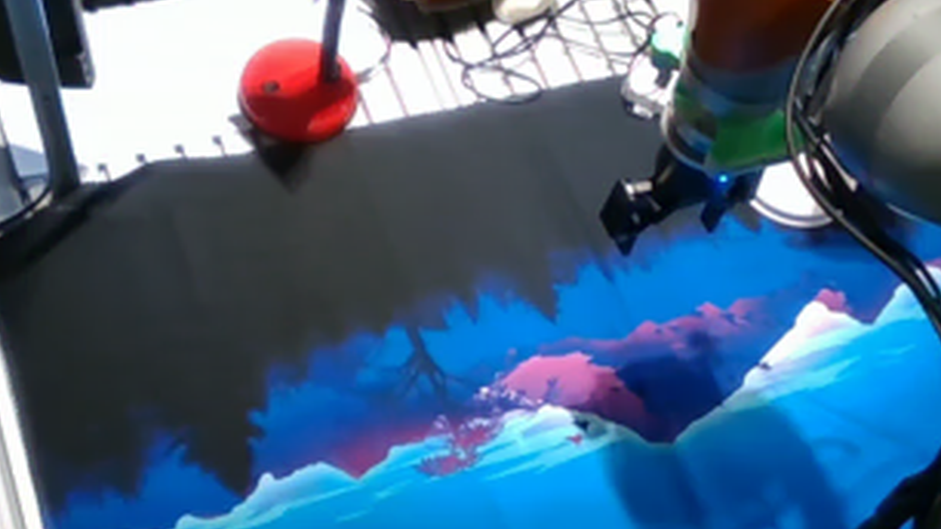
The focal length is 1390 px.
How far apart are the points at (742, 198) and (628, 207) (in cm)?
13.3
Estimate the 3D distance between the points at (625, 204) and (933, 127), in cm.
42.9
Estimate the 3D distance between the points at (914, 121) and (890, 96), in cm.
2.4
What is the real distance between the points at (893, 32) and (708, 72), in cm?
22.8
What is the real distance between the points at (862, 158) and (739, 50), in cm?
18.3
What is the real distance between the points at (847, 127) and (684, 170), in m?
0.31
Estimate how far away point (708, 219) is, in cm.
134.1
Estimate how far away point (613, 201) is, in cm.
125.8
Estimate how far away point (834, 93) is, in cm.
89.7
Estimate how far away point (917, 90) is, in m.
0.84
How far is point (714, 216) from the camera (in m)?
1.33
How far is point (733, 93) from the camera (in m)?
1.08
